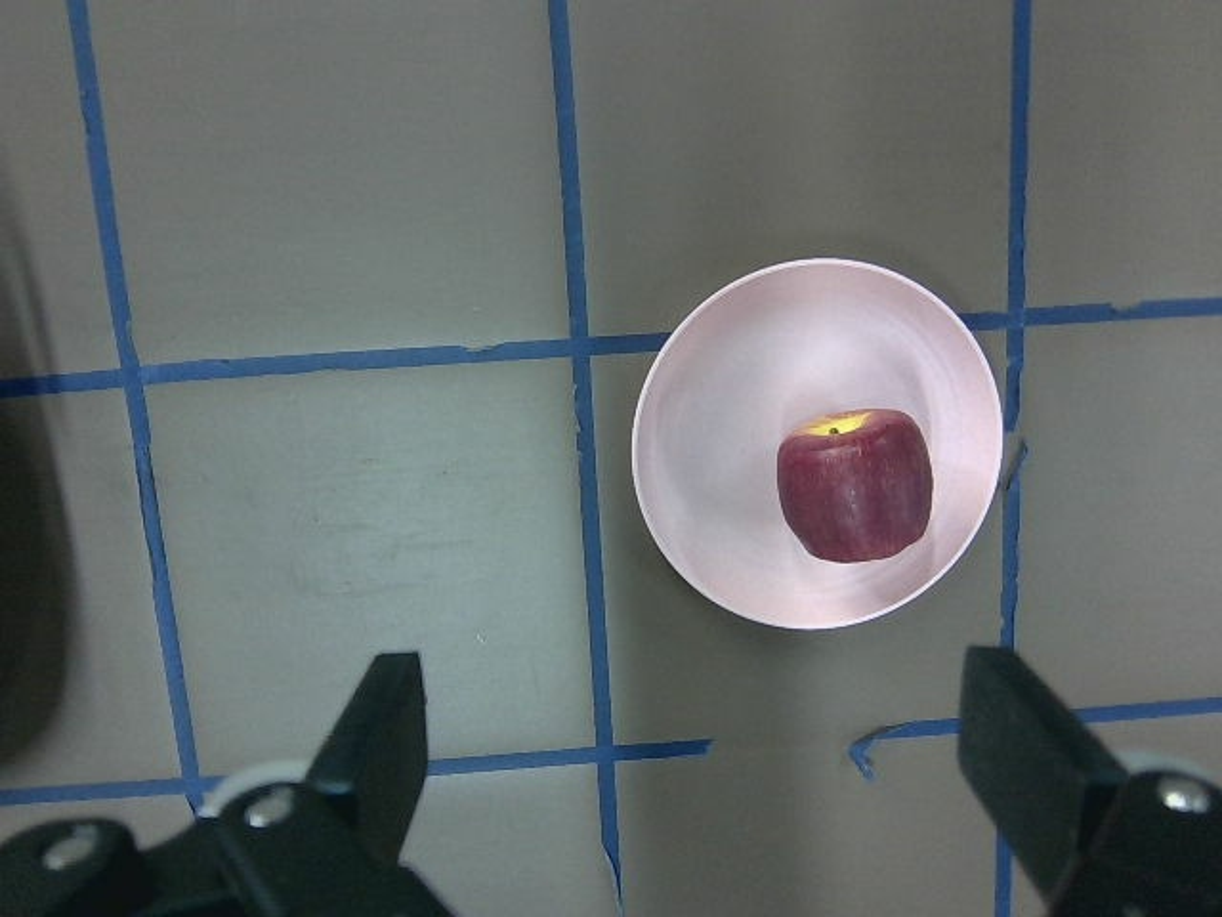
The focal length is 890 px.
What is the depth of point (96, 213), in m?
0.457
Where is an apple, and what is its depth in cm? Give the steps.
Location: (854, 476)
Edges: (779, 497), (930, 475)
Apparent size = √((930 − 779)² + (497 − 475)²) = 153 px
Actual size ≈ 7.3 cm
Distance = focal length × actual size ÷ apparent size = 890 × 7.3 ÷ 153 = 42.5 cm
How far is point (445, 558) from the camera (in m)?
0.497
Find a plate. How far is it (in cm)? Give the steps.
Location: (799, 342)
Edges: (632, 444), (1001, 444)
Apparent size = 1001 − 632 = 369 px
Actual size ≈ 19.5 cm
Distance = focal length × actual size ÷ apparent size = 890 × 19.5 ÷ 369 = 47.0 cm
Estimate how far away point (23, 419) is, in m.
0.473
